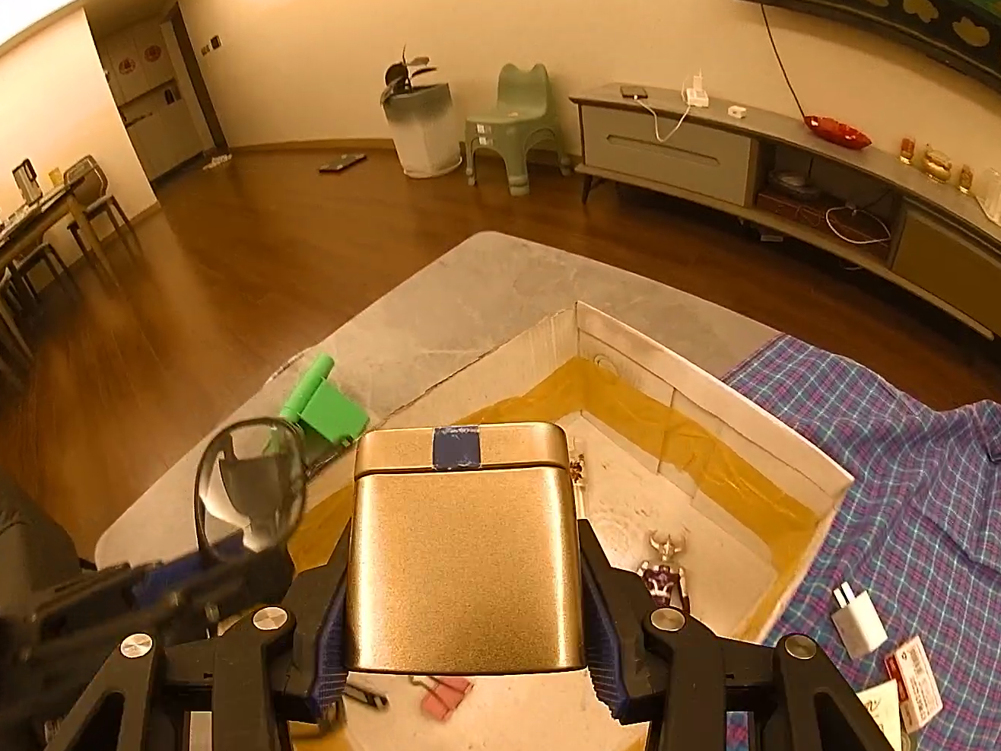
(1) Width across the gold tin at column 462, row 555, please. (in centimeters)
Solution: Roughly 4.4 centimeters.
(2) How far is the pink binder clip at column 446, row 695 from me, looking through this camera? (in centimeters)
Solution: Somewhere near 25.9 centimeters.
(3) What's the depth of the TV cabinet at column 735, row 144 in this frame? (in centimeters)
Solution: Somewhere near 103.1 centimeters.
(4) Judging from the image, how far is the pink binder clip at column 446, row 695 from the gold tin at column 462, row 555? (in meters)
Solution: Somewhere around 0.236 meters.
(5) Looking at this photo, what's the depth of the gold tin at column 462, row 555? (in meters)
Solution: Somewhere near 0.084 meters.
